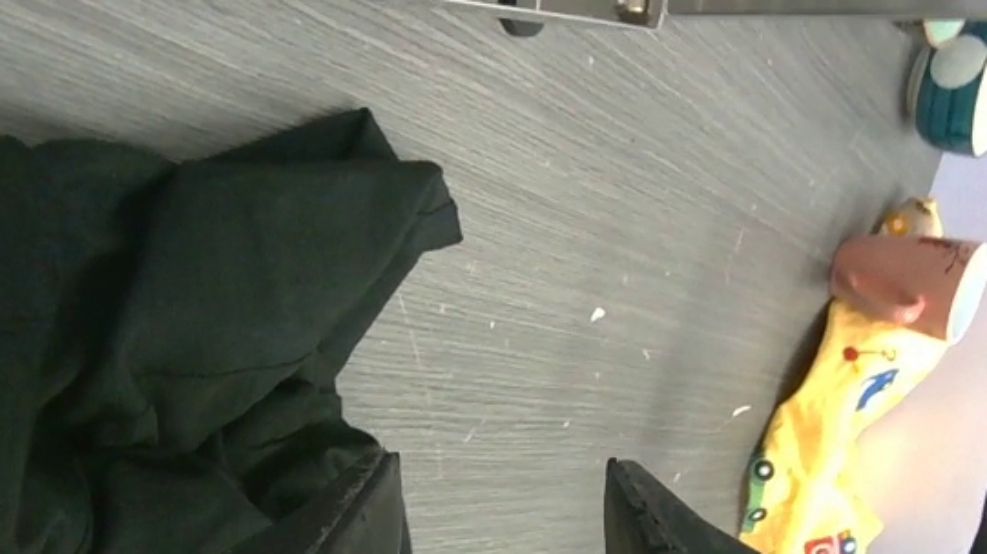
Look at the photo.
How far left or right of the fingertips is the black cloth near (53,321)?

Left: 0.095 metres

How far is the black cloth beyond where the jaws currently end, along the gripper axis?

0.032 metres

